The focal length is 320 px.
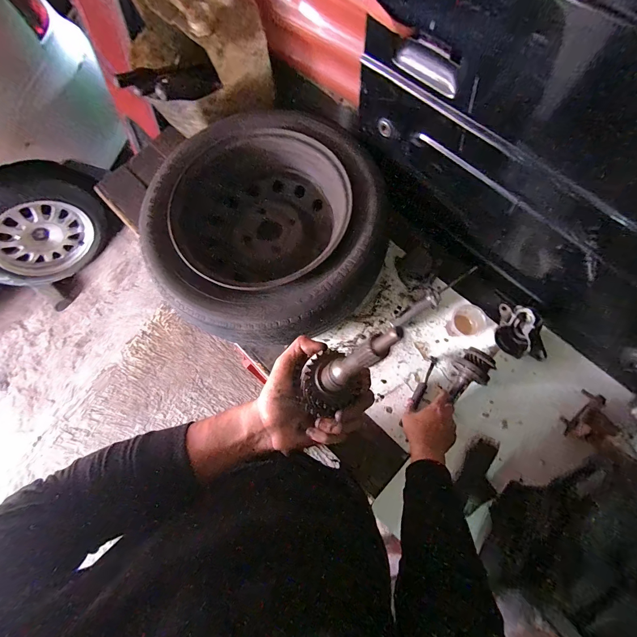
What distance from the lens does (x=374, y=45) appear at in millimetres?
524

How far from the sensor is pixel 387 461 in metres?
0.67

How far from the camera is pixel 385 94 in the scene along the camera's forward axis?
0.59m

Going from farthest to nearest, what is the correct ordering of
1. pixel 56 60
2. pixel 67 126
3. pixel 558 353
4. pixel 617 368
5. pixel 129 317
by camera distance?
pixel 129 317, pixel 67 126, pixel 56 60, pixel 558 353, pixel 617 368

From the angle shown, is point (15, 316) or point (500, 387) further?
point (15, 316)

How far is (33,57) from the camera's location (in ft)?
3.63

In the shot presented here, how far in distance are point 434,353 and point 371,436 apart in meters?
0.24

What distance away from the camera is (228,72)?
27.66 inches

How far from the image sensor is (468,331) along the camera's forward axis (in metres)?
0.69

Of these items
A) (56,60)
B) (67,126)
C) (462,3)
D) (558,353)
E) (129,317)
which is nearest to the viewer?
(462,3)

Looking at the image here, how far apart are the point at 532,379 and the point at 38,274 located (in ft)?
6.73

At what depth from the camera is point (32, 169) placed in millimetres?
1275

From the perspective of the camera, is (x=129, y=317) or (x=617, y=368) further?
(x=129, y=317)

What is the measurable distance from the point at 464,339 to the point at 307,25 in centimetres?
76.6

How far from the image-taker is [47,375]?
1529 millimetres

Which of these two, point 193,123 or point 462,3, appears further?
point 193,123

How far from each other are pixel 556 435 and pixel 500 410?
0.11m

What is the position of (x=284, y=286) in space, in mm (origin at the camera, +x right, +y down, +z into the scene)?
(-65, -61, 608)

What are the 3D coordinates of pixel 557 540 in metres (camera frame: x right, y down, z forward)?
(0.361, 0.336, 0.482)

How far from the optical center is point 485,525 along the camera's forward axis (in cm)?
60.3

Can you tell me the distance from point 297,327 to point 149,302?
1251 mm

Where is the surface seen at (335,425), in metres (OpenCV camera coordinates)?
(0.017, 0.104, 0.311)

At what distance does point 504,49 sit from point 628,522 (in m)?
0.66
